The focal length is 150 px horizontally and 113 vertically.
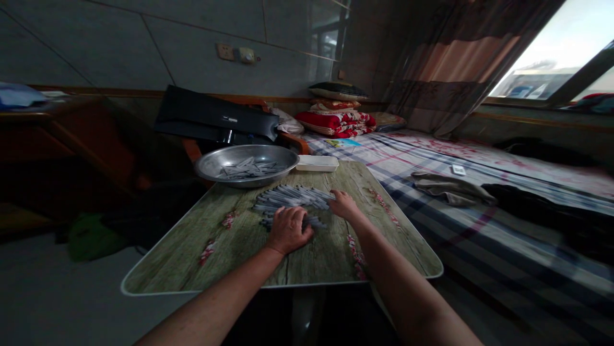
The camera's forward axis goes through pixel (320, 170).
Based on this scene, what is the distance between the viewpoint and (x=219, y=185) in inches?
22.07

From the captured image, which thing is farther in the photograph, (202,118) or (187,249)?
(202,118)

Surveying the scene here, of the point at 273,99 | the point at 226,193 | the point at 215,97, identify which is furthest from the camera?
the point at 273,99

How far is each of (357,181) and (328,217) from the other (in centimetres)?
28.4

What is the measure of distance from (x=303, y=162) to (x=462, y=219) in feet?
2.400

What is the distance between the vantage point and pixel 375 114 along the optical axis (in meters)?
1.820

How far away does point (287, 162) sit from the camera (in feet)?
2.285

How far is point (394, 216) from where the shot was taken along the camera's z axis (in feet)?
1.615

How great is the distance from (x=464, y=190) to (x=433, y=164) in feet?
1.295

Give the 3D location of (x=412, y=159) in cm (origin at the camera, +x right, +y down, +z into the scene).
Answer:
(63.3, -9.9, 102.2)

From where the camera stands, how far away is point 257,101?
1.174 metres

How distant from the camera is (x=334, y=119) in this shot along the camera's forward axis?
3.944 ft

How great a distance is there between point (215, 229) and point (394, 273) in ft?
1.417

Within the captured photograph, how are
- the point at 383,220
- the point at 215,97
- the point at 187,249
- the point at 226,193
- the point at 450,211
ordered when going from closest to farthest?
the point at 187,249, the point at 383,220, the point at 226,193, the point at 450,211, the point at 215,97

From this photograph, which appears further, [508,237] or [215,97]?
[215,97]

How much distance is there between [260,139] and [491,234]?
1.292 meters

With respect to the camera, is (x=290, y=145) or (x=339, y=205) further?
(x=290, y=145)

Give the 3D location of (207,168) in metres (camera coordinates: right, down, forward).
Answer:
(-0.431, -0.013, 0.574)

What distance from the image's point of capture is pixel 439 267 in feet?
1.165

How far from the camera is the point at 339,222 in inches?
17.61

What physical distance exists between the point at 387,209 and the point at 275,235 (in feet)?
1.259

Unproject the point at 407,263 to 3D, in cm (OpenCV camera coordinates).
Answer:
(16.2, 22.8, 27.6)

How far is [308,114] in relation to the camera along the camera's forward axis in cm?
140.3
